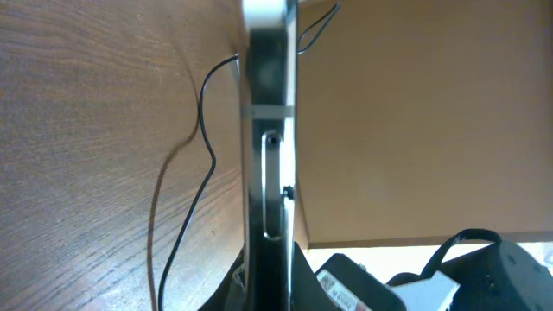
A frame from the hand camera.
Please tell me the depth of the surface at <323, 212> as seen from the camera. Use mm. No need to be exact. In this image, the depth of the surface at <323, 212> is roughly 937 mm.
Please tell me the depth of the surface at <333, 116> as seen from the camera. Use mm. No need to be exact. In this image, the depth of the surface at <333, 116> is roughly 862 mm.
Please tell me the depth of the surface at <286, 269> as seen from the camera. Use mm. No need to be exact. In this image, the depth of the surface at <286, 269> is roughly 63 mm.
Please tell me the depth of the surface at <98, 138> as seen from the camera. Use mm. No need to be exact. In this image, the depth of the surface at <98, 138> is roughly 209 mm.
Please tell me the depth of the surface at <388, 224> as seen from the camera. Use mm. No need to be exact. In this image, the depth of the surface at <388, 224> is roughly 899 mm.
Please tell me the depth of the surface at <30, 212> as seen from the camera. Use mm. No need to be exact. In this image, the depth of the surface at <30, 212> is roughly 158 mm.
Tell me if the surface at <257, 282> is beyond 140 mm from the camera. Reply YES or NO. NO
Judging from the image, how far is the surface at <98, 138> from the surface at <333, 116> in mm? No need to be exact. A straight line from the surface at <98, 138> to the surface at <333, 116> would be 730 mm long.
